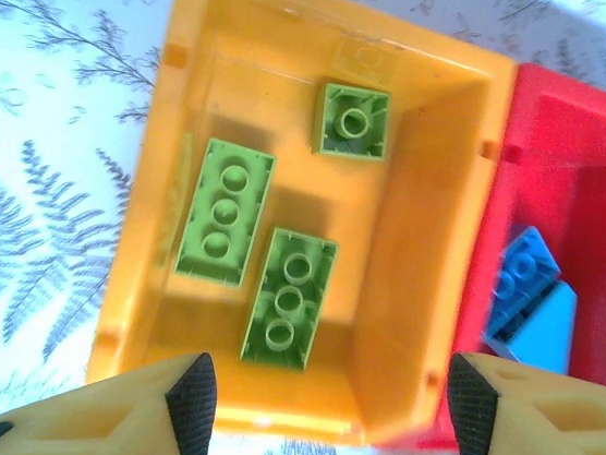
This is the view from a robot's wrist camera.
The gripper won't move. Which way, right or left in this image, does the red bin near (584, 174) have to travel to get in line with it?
left
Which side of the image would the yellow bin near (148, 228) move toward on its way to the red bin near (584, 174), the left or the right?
right
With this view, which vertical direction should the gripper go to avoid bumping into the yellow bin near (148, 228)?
down
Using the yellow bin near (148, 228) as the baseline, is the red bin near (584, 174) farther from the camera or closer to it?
farther
